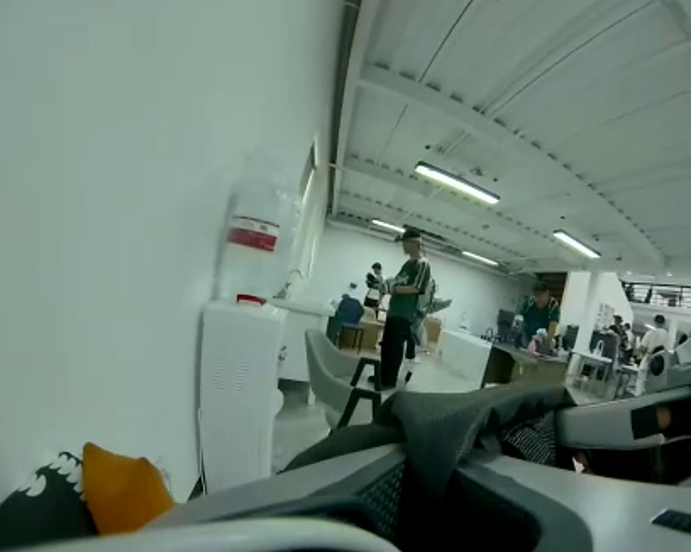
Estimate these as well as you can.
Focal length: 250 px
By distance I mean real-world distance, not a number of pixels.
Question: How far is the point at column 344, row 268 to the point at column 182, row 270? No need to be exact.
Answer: 4.5 metres

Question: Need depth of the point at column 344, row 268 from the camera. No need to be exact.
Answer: 5.2 metres

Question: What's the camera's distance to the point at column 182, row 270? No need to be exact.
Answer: 0.7 metres

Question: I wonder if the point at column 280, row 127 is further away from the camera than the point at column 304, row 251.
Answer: No

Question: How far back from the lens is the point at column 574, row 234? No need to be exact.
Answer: 3.3 metres

